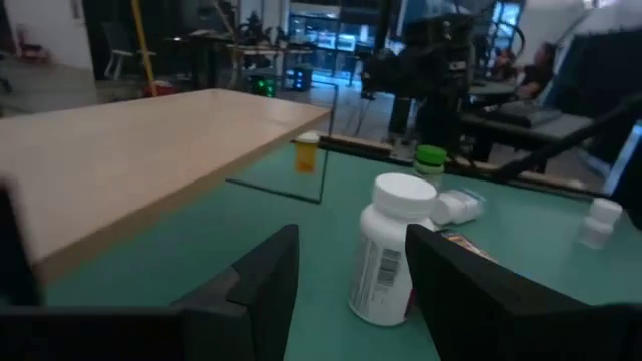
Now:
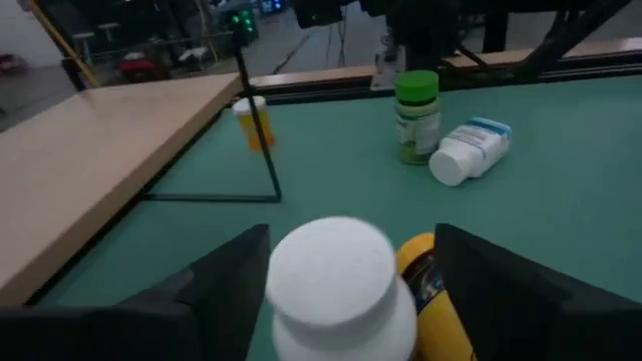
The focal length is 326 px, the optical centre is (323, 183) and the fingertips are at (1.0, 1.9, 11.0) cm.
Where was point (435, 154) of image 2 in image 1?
[436, 199]
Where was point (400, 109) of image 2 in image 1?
[417, 167]
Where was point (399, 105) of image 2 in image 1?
[417, 164]
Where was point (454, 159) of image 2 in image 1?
[447, 205]
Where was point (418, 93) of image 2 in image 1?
[433, 158]
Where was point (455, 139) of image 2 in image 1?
[450, 195]
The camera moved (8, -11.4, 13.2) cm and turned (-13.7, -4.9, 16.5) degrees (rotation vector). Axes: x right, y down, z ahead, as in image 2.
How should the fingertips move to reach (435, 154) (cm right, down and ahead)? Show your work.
In image 1: (436, 199)
Lens distortion: small
With the camera's turn undone = (436, 199) rotated by (13.7, 4.9, -16.5) degrees = (460, 81)
Disparity in y = 81 - 154 = -73 px
Pixels from centre = 81 - 183 = -102 px
Depth = (focal length * move down - pixels from centre * move ahead) / disparity = (326 * (-11.4) - (-102) * 13.2) / (-73) = (-3716.4 - (-1346.4)) / (-73) = -2370 / (-73) = 32.5 cm
Right of the camera = (x - centre x) * depth / focal length = (435 - 323) * 32.5 / 326 = 11.2 cm
Down from the camera = (y - centre y) * depth / focal length = (154 - 183) * 32.5 / 326 = -2.9 cm
From the fingertips = (right, down, depth) - fingertips = (11.2, -2.9, 32.5) - (1.0, 1.9, 11.0) = (10.2, -4.8, 21.5) cm
Between the fingers? no
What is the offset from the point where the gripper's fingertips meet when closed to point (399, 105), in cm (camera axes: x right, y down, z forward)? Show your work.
In image 1: (417, 164)
Lens distortion: small
With the camera's turn undone = (417, 164) rotated by (13.7, 4.9, -16.5) degrees = (432, 49)
Disparity in y = 49 - 105 = -56 px
Pixels from centre = 49 - 183 = -134 px
Depth = (focal length * move down - pixels from centre * move ahead) / disparity = (326 * (-11.4) - (-134) * 13.2) / (-56) = (-3716.4 - (-1768.8)) / (-56) = -1947.6 / (-56) = 34.8 cm
Right of the camera = (x - centre x) * depth / focal length = (399 - 323) * 34.8 / 326 = 8.1 cm
Down from the camera = (y - centre y) * depth / focal length = (105 - 183) * 34.8 / 326 = -8.3 cm
From the fingertips = (right, down, depth) - fingertips = (8.1, -8.3, 34.8) - (1.0, 1.9, 11.0) = (7.1, -10.2, 23.8) cm
Between the fingers? no
